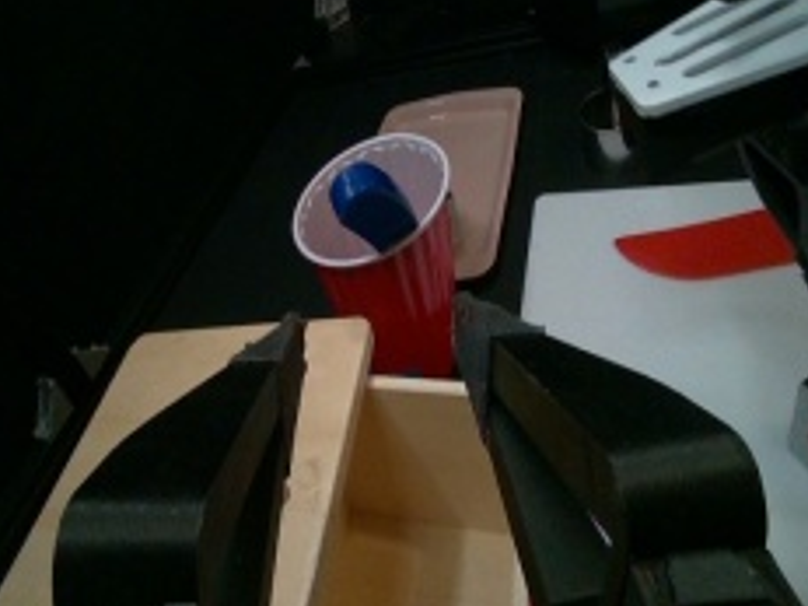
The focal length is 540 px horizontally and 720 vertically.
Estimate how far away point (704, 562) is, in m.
0.071
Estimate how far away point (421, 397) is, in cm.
23.4
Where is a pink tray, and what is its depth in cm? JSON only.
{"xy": [477, 131], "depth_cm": 51.2}
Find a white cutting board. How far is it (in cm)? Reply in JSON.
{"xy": [743, 348], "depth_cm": 29.0}
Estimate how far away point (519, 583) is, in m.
0.177
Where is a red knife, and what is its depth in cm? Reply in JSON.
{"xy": [750, 239], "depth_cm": 33.1}
